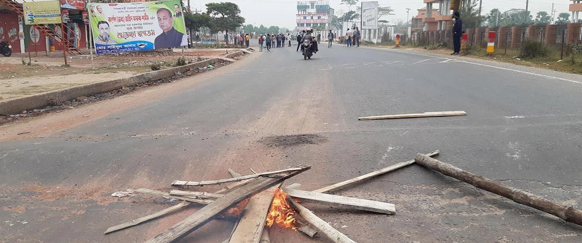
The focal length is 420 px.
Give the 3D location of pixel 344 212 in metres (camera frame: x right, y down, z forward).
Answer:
(0.40, 0.68, 3.13)

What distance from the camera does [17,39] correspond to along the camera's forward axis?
23.6 metres

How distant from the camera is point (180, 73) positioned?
1360 cm

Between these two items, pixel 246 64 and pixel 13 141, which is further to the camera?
pixel 246 64

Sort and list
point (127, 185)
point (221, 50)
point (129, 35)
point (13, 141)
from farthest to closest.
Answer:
point (221, 50), point (129, 35), point (13, 141), point (127, 185)

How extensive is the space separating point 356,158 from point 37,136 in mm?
4190

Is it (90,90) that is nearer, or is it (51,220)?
(51,220)

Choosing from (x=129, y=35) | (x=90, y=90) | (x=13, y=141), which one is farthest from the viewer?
(x=129, y=35)

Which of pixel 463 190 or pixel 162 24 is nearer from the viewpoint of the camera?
pixel 463 190

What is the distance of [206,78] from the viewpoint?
1251cm

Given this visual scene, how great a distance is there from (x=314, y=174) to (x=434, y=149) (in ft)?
4.72

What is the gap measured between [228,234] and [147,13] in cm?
1432

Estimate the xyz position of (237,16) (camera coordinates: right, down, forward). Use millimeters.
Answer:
(-7088, -13824, 55094)

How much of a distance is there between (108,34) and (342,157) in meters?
12.9

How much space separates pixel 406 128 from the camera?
17.5 ft

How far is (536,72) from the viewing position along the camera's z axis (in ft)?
36.2

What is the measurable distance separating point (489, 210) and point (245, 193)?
183 cm

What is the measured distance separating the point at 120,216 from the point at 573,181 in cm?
375

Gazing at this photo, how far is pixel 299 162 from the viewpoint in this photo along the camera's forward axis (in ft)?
13.7

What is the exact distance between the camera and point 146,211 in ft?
10.6

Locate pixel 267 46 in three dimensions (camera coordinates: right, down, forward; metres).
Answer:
(-2.14, -6.80, 37.81)

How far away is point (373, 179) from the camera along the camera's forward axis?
3744 mm

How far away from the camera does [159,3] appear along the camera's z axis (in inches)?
615
